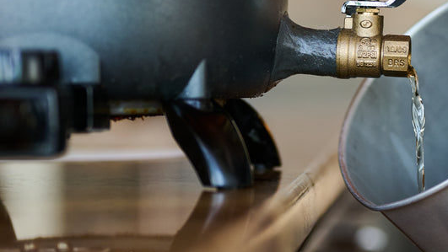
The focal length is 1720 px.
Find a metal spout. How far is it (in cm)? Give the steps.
Location: (342, 47)
Edges: (275, 55), (409, 40)
Size in pixels = √((409 - 275)² + (55 - 40)²) = 135 px
Physical size ≈ 6.1 cm
Depth = focal length · physical size / size in pixels = 1720 · 6.1 / 135 = 77.7 cm
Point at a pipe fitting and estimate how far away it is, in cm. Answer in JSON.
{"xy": [369, 44], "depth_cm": 76.2}
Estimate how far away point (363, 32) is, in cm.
76.5
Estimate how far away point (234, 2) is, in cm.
74.9
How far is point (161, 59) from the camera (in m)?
0.731
